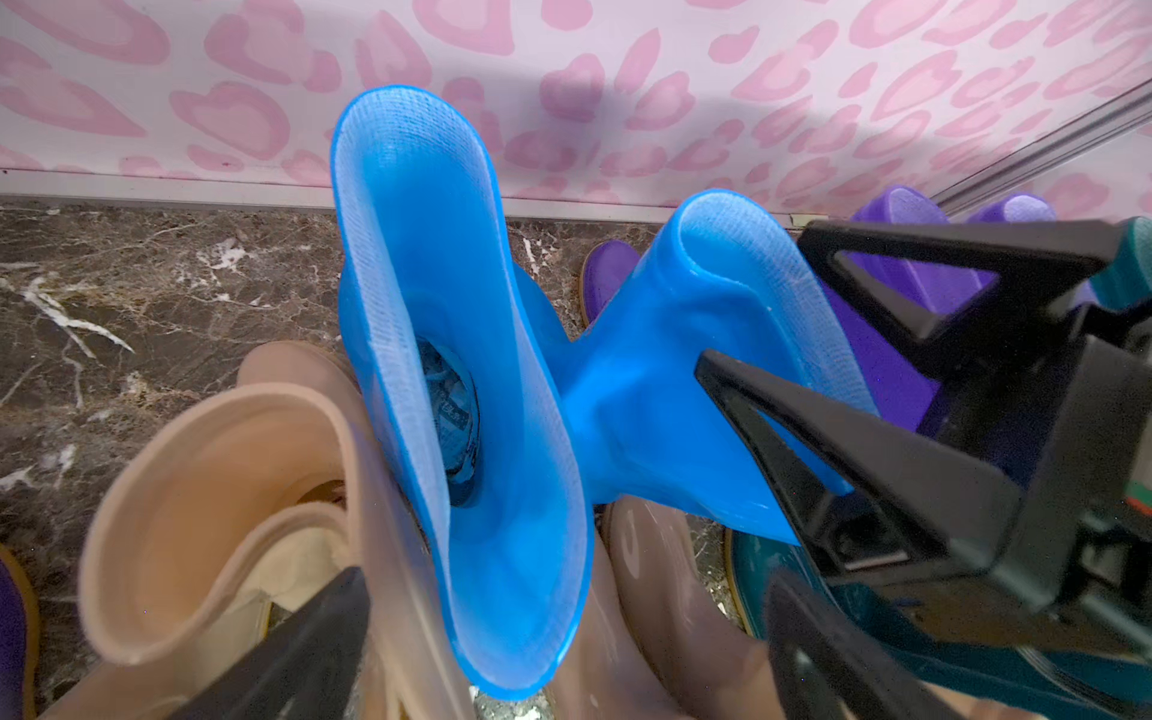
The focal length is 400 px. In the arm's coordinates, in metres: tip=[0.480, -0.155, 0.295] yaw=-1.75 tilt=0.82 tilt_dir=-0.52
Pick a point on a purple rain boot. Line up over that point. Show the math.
Purple rain boot: at (609, 263)
Going straight down, the gripper lands at: (453, 514)
Gap right in the image ≈ 0.131 m
Gap up in the image ≈ 0.222 m
Image right, in the arm's axes = (cos(yaw), sin(yaw)) = (cos(-1.75), sin(-1.75)) = (-0.178, -0.984)
Image up, in the arm's axes = (-sin(yaw), cos(yaw)) = (0.984, -0.178)
Move = gap right * image right + gap up * image up = 0.131 * (-0.178, -0.984) + 0.222 * (0.984, -0.178) = (0.195, -0.168) m
Target = tip + move = (0.480, -0.155) + (0.195, -0.168) = (0.675, -0.323) m
Distance to move = sqrt(0.195^2 + (-0.168)^2) = 0.257 m
Already lined up (within 0.02 m)? 0.257 >= 0.02, so no
